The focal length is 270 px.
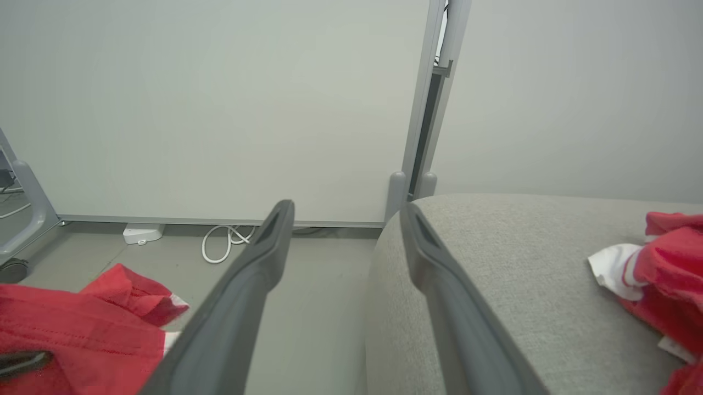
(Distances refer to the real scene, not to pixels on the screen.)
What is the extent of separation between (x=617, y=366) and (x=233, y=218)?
754 millimetres

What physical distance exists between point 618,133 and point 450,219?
64.3 centimetres

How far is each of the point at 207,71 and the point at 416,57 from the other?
42.5 centimetres

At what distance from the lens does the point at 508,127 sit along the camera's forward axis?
620 mm

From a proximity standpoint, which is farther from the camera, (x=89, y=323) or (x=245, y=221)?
(x=245, y=221)

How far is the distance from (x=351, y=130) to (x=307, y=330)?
17.55 inches

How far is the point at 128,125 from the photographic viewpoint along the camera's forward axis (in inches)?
23.25

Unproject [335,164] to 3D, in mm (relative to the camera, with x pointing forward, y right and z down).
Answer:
(658, -34, -76)

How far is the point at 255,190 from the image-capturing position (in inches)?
27.11

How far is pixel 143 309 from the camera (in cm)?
19.1

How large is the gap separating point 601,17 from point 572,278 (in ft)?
1.933

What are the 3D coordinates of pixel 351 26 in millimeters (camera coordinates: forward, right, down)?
(509, 4, -324)

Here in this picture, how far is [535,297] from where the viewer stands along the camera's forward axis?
8.65 inches

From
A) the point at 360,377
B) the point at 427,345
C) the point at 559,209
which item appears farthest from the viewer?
the point at 360,377

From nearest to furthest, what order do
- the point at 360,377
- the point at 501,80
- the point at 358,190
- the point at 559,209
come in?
the point at 559,209 < the point at 360,377 < the point at 501,80 < the point at 358,190

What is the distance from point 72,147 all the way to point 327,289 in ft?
2.290

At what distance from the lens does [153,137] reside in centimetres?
60.7

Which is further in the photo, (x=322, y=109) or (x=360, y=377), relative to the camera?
(x=322, y=109)

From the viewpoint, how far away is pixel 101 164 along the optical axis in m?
0.637

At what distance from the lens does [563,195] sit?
72.1 centimetres

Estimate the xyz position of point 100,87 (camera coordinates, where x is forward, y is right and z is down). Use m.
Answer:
(0.546, -0.528, -0.230)

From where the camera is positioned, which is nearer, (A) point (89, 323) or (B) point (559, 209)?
(A) point (89, 323)

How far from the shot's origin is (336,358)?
515 mm
